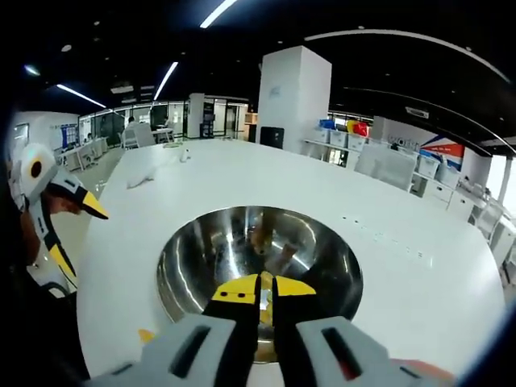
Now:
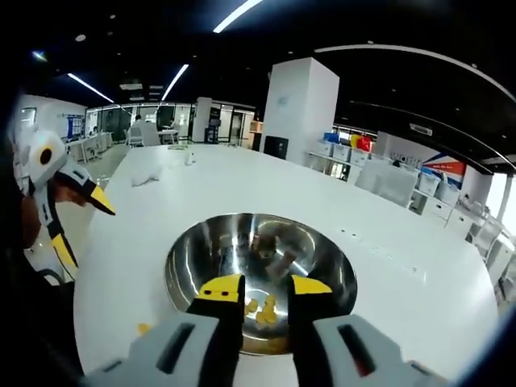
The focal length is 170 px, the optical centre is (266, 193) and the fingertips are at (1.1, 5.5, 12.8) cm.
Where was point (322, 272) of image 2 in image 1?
[323, 265]
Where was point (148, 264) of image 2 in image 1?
[145, 266]
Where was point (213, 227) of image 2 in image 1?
[205, 225]
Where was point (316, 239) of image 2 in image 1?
[316, 229]
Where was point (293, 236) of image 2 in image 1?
[291, 228]
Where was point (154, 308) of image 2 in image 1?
[153, 311]
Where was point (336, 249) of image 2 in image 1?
[339, 240]
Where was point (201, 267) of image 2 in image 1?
[193, 267]
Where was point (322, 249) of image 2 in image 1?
[324, 241]
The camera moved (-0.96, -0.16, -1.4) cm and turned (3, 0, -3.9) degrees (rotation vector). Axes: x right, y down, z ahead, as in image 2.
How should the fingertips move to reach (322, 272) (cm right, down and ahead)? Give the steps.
Match in image 1: (323, 265)
Lens distortion: too large to triangulate
Depth by eye ≈ 18.5 cm
Right of the camera ≈ 6.9 cm
Down from the camera ≈ 9.6 cm
Offset = (right, down, depth) − fingertips = (6.9, 9.6, 18.5) − (1.1, 5.5, 12.8) = (5.8, 4.1, 5.7) cm
Between the fingers? no
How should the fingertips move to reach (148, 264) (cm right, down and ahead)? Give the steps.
Match in image 1: (145, 266)
Lens distortion: too large to triangulate
Depth by eye ≈ 21.4 cm
Right of the camera ≈ -19.5 cm
Down from the camera ≈ 11.8 cm
Offset = (right, down, depth) − fingertips = (-19.5, 11.8, 21.4) − (1.1, 5.5, 12.8) = (-20.6, 6.3, 8.6) cm
Between the fingers? no
